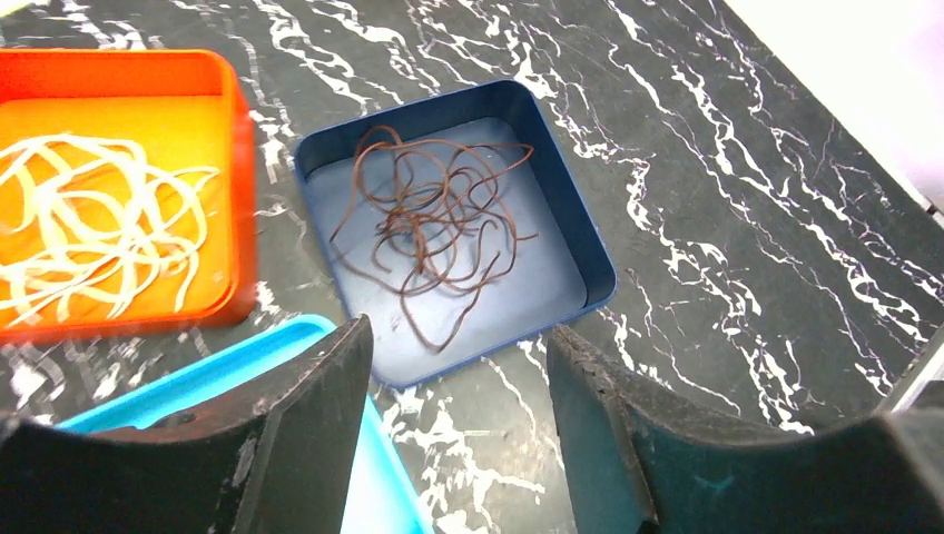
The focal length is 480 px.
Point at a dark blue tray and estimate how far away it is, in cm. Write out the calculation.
Location: (559, 283)
Edge pixels: (403, 106), (503, 345)
Apparent size = √((503 − 403)² + (345 − 106)²) = 259 px
Actual size ≈ 19.3 cm
Distance from the camera = focal length × actual size / apparent size = 480 × 19.3 / 259 = 35.8 cm
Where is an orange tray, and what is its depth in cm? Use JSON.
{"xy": [158, 99], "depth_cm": 36.8}
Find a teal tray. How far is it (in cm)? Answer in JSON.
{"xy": [382, 494], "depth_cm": 33.3}
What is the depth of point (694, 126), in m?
0.447
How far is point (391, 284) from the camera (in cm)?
36.7
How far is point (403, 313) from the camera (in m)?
0.364
